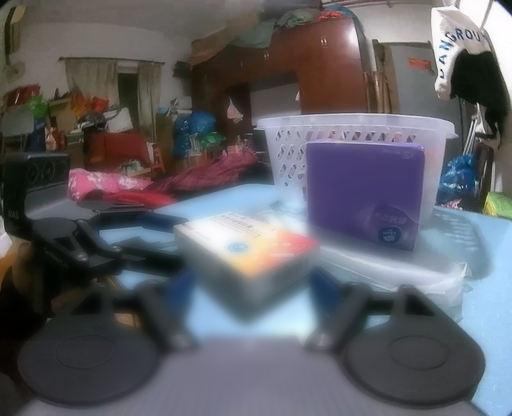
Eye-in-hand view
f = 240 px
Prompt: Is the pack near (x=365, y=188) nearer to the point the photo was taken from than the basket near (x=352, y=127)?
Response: yes

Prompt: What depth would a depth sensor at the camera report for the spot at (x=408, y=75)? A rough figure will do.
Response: 184 centimetres

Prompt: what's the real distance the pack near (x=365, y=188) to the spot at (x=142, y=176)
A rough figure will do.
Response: 302 centimetres

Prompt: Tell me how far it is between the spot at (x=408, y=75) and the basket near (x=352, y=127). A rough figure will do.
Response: 263 centimetres

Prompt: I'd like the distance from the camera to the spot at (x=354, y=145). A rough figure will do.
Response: 19 centimetres

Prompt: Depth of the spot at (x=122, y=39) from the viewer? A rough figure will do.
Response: 261 centimetres

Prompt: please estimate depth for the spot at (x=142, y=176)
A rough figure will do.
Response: 277 centimetres

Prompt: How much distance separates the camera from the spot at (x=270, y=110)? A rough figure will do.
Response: 318 centimetres

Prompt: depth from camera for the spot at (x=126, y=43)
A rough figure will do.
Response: 271 centimetres

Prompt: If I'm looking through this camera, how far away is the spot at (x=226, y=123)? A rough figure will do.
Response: 316 centimetres

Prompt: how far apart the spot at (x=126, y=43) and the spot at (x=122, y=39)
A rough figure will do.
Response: 13 centimetres

